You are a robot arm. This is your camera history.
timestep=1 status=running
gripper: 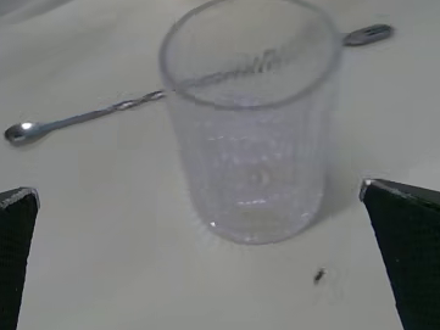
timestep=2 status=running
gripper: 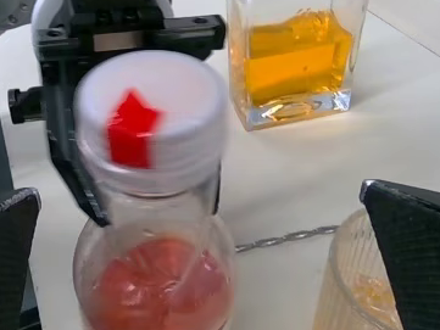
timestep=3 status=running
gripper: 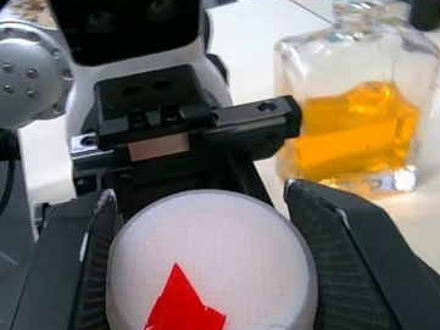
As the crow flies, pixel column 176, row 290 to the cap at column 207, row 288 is five millimetres.
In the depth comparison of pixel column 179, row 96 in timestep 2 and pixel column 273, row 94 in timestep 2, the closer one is pixel column 179, row 96 in timestep 2.
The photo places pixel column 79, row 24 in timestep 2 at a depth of one hundred sixty-seven millimetres.
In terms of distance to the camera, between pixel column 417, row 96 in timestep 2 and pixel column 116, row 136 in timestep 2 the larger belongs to pixel column 417, row 96 in timestep 2.
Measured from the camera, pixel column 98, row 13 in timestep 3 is one hundred twenty-eight millimetres away.
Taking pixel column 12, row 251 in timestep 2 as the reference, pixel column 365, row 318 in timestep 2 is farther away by one hundred eight millimetres.
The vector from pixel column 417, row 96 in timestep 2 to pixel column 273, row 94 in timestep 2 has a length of one hundred thirty-one millimetres.
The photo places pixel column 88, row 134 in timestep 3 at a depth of one hundred fifty millimetres.
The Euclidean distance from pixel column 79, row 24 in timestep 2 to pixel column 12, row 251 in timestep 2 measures one hundred ten millimetres.
